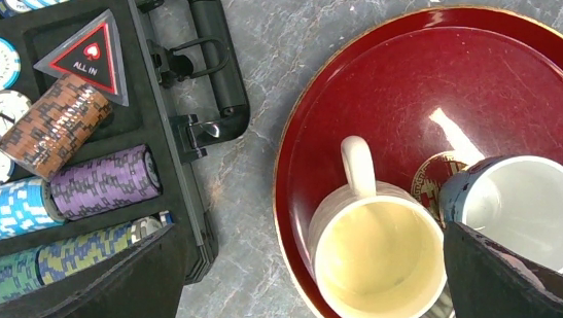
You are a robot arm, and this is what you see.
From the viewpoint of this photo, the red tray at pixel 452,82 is 368 mm away.
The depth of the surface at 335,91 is 375 mm.
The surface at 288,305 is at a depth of 383 mm.
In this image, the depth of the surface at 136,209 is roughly 340 mm.
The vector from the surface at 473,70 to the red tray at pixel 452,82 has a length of 21 mm.
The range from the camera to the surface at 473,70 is 367 mm.
